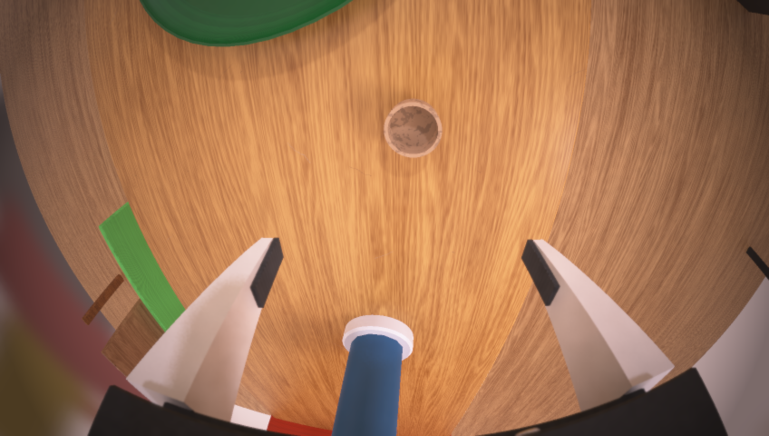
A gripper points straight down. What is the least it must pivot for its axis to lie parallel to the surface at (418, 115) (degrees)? 90°.
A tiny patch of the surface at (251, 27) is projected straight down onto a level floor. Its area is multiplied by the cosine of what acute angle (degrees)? 36°.
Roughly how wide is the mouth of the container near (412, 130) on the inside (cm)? 3.5 centimeters.
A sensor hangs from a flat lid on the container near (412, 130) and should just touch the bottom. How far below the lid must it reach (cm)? 1.5 centimeters.
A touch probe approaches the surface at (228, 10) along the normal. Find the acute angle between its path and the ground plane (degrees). 90°.
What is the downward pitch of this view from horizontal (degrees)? 56°.
